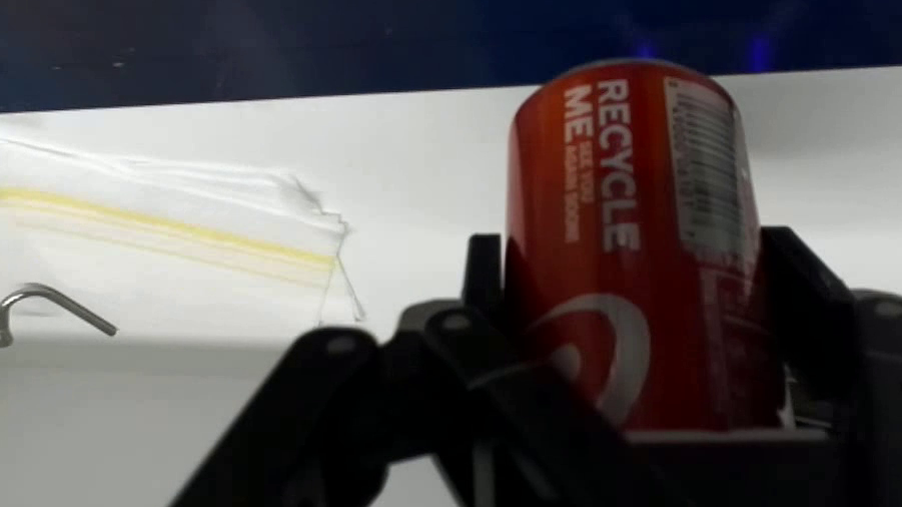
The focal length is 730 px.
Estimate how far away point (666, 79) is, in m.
0.155
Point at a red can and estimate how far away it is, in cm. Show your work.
Pixel: (638, 249)
Edges: (506, 267), (759, 235)
Span in pixels = √((759 - 506)² + (267 - 235)²) = 255 px
True span ≈ 5.1 cm
Distance = focal length · true span / span in pixels = 730 · 5.1 / 255 = 14.6 cm
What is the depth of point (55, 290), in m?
0.427
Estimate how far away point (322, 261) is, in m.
0.347
